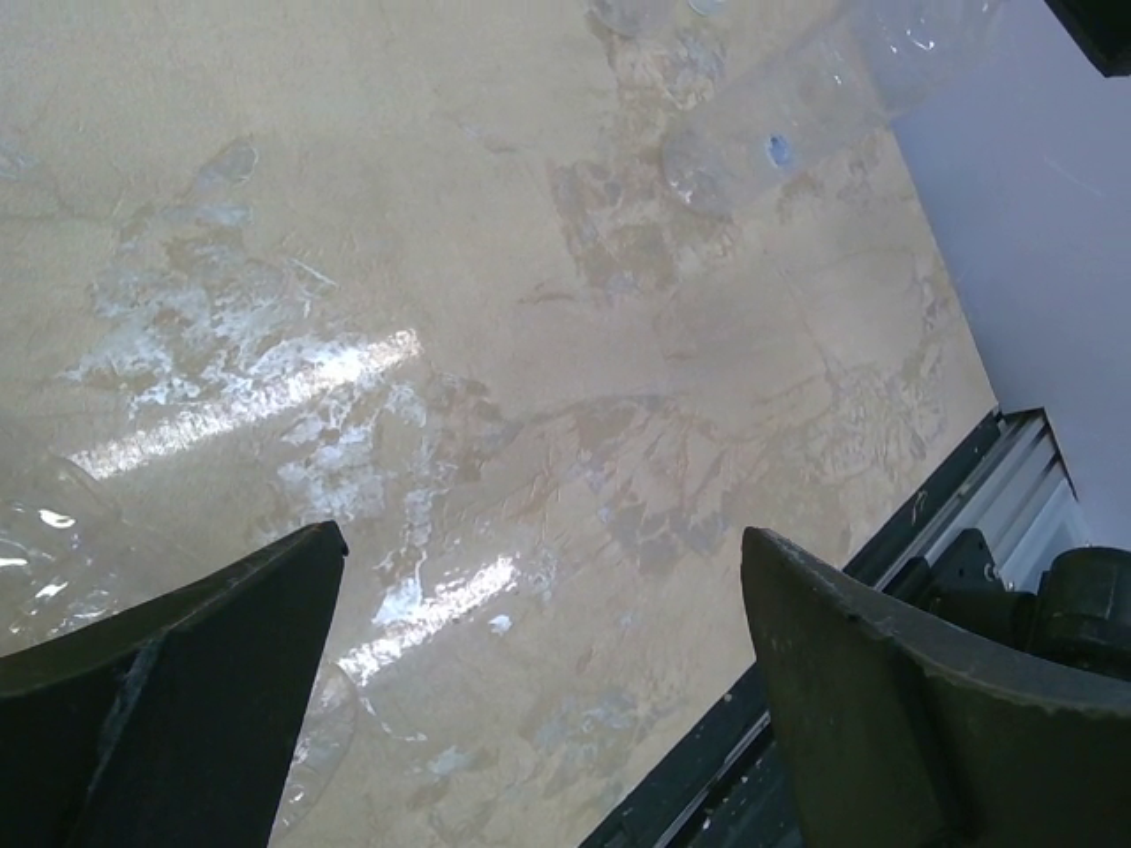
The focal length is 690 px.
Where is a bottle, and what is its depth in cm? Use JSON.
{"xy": [866, 66], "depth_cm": 32.3}
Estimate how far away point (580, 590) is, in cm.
33.3
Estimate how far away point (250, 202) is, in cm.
27.5
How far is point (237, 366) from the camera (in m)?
0.263
